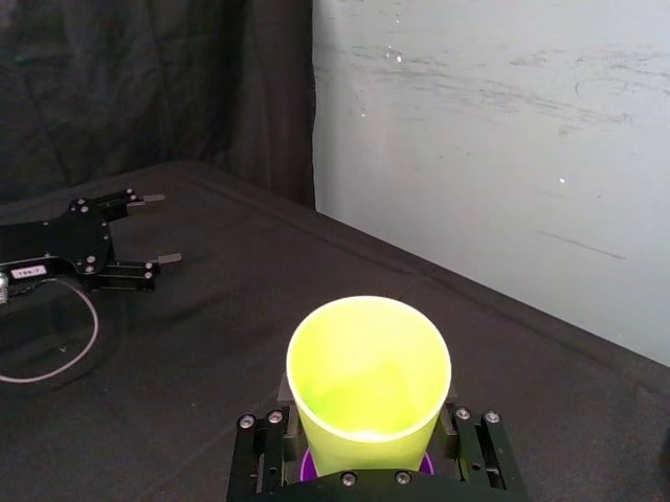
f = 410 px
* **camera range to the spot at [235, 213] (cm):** 61.2
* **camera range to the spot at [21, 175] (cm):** 65.4
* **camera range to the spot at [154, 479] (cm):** 27.6
